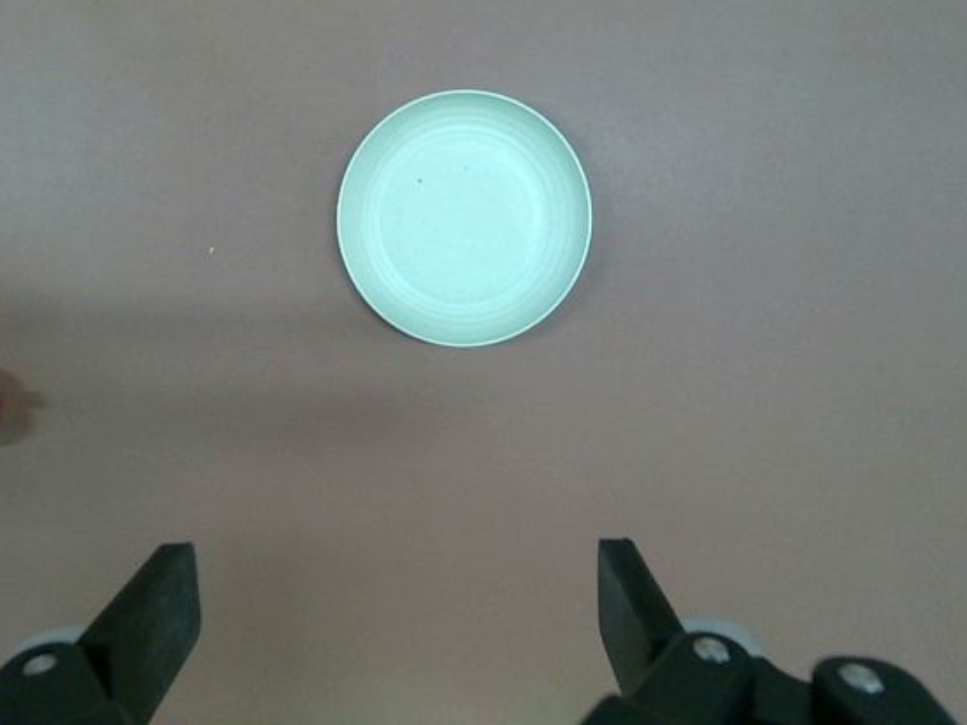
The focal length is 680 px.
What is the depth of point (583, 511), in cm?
65.2
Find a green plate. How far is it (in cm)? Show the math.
Pixel: (464, 202)
Edges: (464, 92), (464, 346)
Size in pixels = 346 - 92 = 254 px
Real size ~ 22.7 cm
Depth = focal length * real size / size in pixels = 680 * 22.7 / 254 = 60.8 cm
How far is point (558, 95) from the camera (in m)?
0.606
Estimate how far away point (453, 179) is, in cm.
61.7
